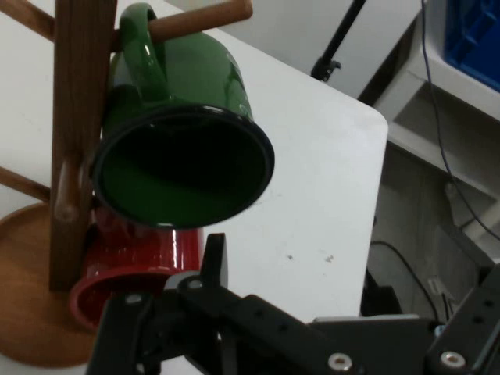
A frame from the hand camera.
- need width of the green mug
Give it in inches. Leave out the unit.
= 3.1
